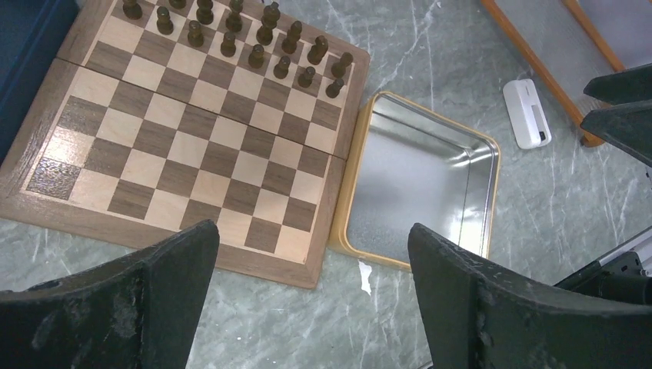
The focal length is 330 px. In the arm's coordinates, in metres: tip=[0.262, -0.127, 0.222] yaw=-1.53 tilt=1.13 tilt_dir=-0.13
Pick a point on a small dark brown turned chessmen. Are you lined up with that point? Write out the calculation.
Small dark brown turned chessmen: at (254, 56)
Spot straight below the gripper: (253, 241)
Offset right in the picture: about -0.011 m
Offset up in the picture: about 0.186 m
Picture right, in the arm's axes = (cos(yaw), sin(yaw)) = (cos(-1.53), sin(-1.53)) = (0.041, -0.999)
Picture up, in the arm's axes = (-sin(yaw), cos(yaw)) = (0.999, 0.041)
Move = offset right * picture right + offset up * picture up = -0.011 * (0.041, -0.999) + 0.186 * (0.999, 0.041) = (0.185, 0.019) m
Goal = tip + move = (0.262, -0.127) + (0.185, 0.019) = (0.447, -0.108) m
Distance to move = sqrt(0.185^2 + 0.019^2) = 0.186 m
Lined up (within 0.02 m)? 0.186 >= 0.02, so no
